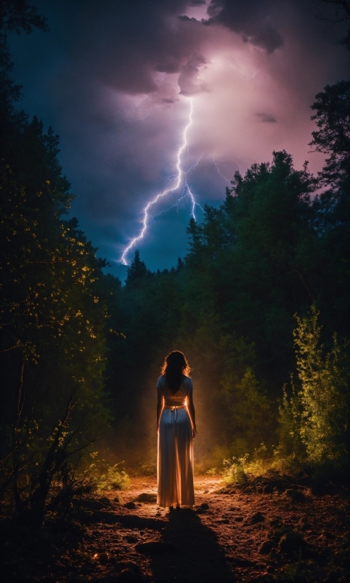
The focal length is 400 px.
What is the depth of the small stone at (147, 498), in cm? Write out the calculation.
Edges: (135, 497), (156, 498)
True size ≈ 35.9 cm
Apparent size = √((156 − 135)² + (498 − 497)²) = 21 px
Distance from the camera = focal length × true size / apparent size = 400 × 35.9 / 21 = 683.8 cm
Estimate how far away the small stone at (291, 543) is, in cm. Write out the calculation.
Edges: (279, 544), (307, 544)
True size ≈ 26.4 cm
Apparent size = 307 − 279 = 28 px
Distance from the camera = focal length × true size / apparent size = 400 × 26.4 / 28 = 377.1 cm
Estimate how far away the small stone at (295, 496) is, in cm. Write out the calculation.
Edges: (285, 491), (305, 498)
True size ≈ 30.4 cm
Apparent size = √((305 − 285)² + (498 − 491)²) = 21 px
Distance from the camera = focal length × true size / apparent size = 400 × 30.4 / 21 = 579.0 cm
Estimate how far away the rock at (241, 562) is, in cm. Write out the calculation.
Edges: (227, 558), (254, 565)
True size ≈ 25.7 cm
Apparent size = √((254 − 227)² + (565 − 558)²) = 28 px
Distance from the camera = focal length × true size / apparent size = 400 × 25.7 / 28 = 367.1 cm
